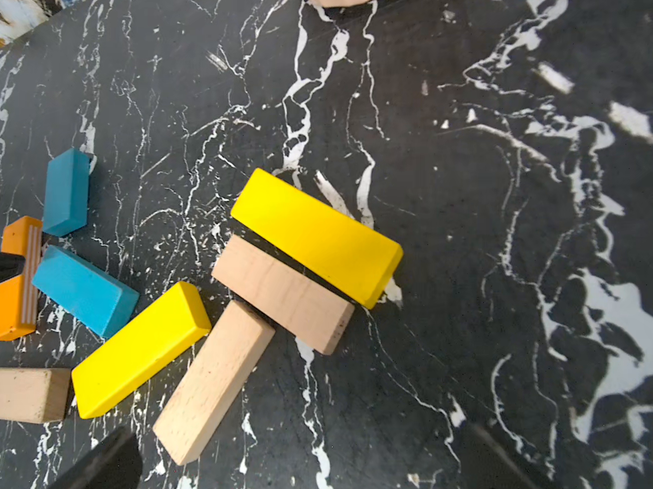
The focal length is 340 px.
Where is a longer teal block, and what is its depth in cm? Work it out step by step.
Pixel: (76, 285)
Edges: (70, 313), (97, 269)
Size in pixels = √((97 - 70)² + (313 - 269)²) = 52 px
Actual size ≈ 3.2 cm
Depth = focal length × actual size / size in pixels = 340 × 3.2 / 52 = 20.9 cm
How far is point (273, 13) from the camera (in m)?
0.24
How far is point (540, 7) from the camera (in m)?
0.17
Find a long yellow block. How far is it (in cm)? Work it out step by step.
Pixel: (172, 324)
Edges: (76, 398), (201, 301)
Size in pixels = √((201 - 76)² + (398 - 301)²) = 158 px
Actual size ≈ 9.3 cm
Depth = focal length × actual size / size in pixels = 340 × 9.3 / 158 = 20.0 cm
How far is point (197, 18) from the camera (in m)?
0.27
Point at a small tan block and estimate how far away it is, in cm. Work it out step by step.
Pixel: (239, 338)
Edges: (169, 453), (253, 314)
Size in pixels = √((253 - 169)² + (453 - 314)²) = 162 px
Actual size ≈ 7.6 cm
Depth = focal length × actual size / size in pixels = 340 × 7.6 / 162 = 16.0 cm
